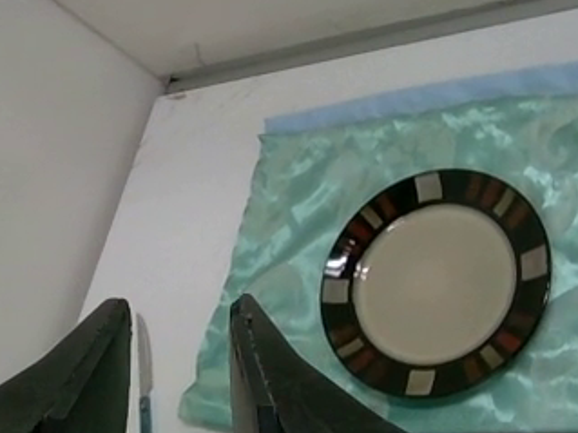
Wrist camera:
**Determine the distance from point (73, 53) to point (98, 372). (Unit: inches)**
Measured in 3D, the distance from point (73, 53) to point (98, 372) is 39.3 in.

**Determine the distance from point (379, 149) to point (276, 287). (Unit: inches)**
Measured in 3D, the distance from point (379, 149) to point (276, 287) is 7.4 in.

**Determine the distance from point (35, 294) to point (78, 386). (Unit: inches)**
Measured in 3D, the distance from point (35, 294) to point (78, 386) is 36.9 in.

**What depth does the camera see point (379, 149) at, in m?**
From the viewpoint of this photo, point (379, 149) is 0.794 m away.

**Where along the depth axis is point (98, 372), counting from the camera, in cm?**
Point (98, 372) sits 10.1 cm from the camera.

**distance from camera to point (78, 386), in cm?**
Point (78, 386) has a depth from the camera of 9.0 cm.

